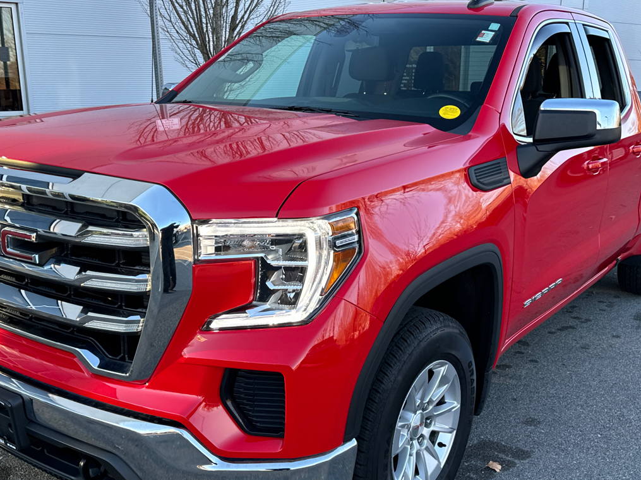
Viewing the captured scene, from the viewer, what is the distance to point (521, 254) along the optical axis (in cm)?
312

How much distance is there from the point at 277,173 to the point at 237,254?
288mm

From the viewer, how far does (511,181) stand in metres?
2.97

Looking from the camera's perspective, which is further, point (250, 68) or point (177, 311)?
point (250, 68)

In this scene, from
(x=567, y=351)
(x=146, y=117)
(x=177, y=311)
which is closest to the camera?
(x=177, y=311)

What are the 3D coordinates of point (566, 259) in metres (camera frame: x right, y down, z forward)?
(1.23, 0.10, 3.68)

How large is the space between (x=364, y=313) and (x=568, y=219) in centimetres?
177

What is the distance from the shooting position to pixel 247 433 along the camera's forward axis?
6.83 feet

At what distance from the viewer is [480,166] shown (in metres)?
2.79

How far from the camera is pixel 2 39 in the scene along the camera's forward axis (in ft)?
29.7

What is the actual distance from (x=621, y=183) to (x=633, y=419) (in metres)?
1.35

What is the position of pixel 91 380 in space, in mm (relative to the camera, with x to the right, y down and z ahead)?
(-678, 416, 2153)

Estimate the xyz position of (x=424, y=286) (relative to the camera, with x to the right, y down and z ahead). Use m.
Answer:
(0.34, 0.15, 2.42)

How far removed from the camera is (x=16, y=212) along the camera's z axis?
2.25 metres

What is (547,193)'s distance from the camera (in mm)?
3257

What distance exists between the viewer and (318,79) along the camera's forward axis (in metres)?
3.67

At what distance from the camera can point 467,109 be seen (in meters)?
3.02

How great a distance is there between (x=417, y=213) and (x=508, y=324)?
1022mm

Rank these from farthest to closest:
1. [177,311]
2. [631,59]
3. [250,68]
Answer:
1. [631,59]
2. [250,68]
3. [177,311]

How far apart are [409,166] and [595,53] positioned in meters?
2.37

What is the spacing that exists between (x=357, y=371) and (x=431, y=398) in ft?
2.09

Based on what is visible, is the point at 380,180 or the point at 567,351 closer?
the point at 380,180

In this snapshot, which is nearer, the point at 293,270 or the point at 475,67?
the point at 293,270
